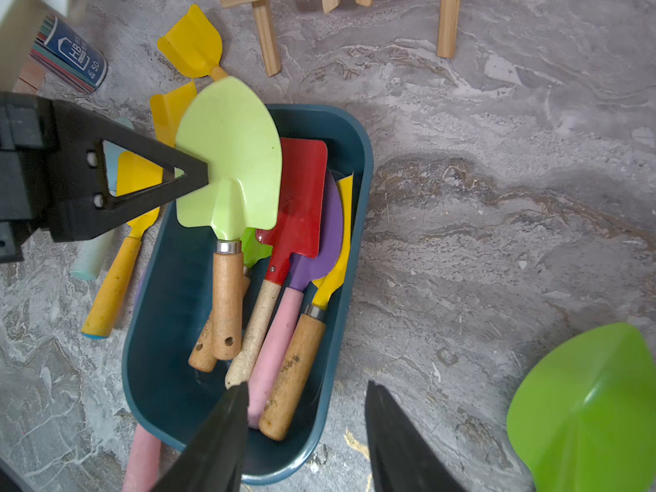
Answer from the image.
(1) If the arm on the image's left takes whichever of the two is further left, which does it take, the yellow handle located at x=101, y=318 or the red shovel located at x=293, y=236?
Solution: the yellow handle
(2) If the robot kept only the right half of the image, would the yellow handle still be visible?
Solution: no
(3) Is the claim 'the teal storage box located at x=173, y=395 is not on the right side of the photo' correct?
Solution: yes
(4) If the teal storage box located at x=173, y=395 were slid sideways to the nearer side edge of the photo, which edge would it reach, left or right?
Solution: left
